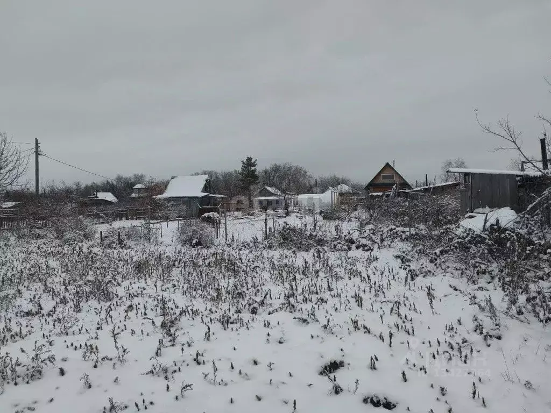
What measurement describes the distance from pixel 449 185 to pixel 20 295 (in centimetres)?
2898

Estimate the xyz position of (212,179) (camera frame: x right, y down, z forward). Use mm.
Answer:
(-15873, -6745, 79375)

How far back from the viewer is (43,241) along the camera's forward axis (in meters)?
14.8

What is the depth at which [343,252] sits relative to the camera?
34.0 feet

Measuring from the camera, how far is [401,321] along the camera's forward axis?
4.93 metres

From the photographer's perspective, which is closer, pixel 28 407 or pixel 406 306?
pixel 28 407

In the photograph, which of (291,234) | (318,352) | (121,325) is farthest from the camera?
(291,234)

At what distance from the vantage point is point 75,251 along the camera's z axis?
38.5 feet

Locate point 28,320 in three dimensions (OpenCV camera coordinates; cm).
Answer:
(-426, 196, 540)

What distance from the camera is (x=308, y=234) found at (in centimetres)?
1202

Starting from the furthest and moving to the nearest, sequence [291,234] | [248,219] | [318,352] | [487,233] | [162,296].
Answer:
1. [248,219]
2. [291,234]
3. [487,233]
4. [162,296]
5. [318,352]

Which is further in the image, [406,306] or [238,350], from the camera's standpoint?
[406,306]

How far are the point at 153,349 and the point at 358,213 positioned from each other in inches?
647

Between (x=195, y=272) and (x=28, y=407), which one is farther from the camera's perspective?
(x=195, y=272)

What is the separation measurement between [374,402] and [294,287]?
12.6ft

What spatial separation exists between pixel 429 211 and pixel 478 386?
836 centimetres

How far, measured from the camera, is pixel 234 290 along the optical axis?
6.49 meters

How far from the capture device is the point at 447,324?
4797mm

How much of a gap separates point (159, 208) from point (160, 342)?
104 ft

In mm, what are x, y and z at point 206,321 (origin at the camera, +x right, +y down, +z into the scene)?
(-1144, 1915, 5227)

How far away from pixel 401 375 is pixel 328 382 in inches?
33.2

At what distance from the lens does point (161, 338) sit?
4.50 meters

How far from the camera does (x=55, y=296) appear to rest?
655 centimetres
